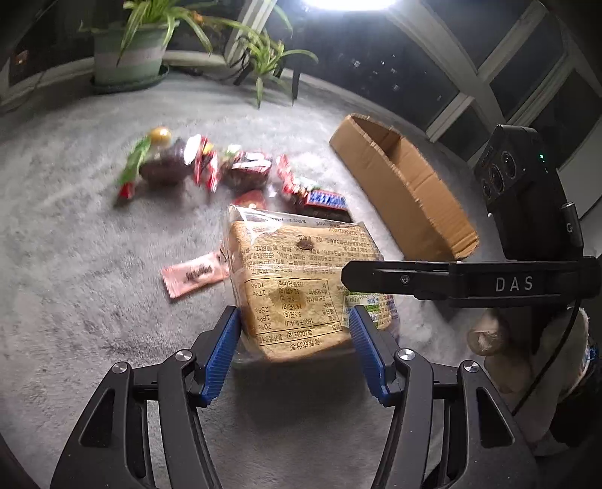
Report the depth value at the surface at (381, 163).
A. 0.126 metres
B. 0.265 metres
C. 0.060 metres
B.

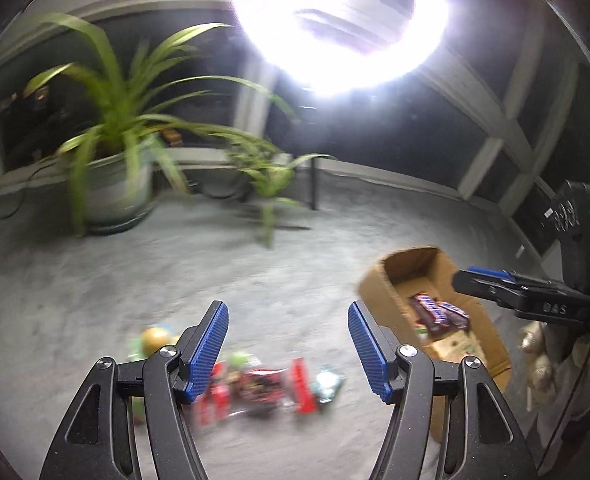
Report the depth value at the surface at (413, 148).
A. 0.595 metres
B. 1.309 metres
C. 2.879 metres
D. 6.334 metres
A.

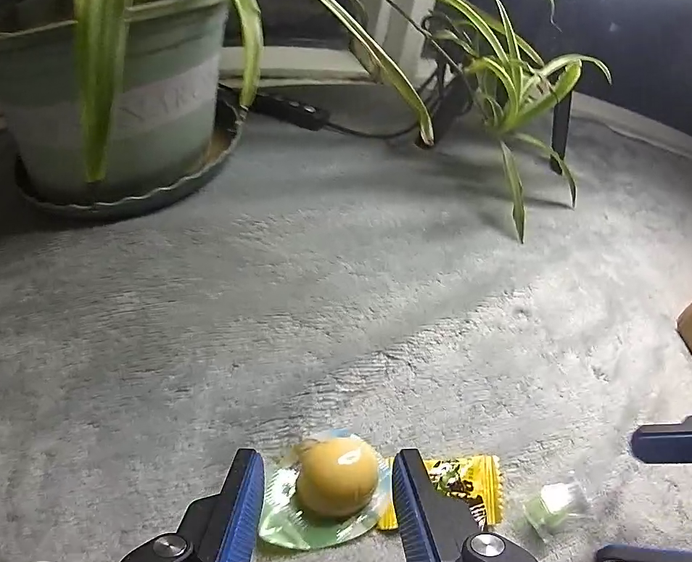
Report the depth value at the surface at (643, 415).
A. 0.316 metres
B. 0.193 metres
B.

